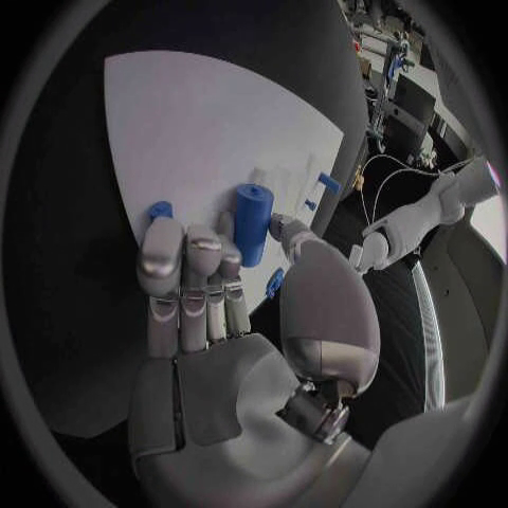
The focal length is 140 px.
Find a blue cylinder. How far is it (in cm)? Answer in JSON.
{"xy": [254, 203], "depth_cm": 11.3}
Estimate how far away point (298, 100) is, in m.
0.112
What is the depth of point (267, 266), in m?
0.276
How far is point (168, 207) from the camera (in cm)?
7.5
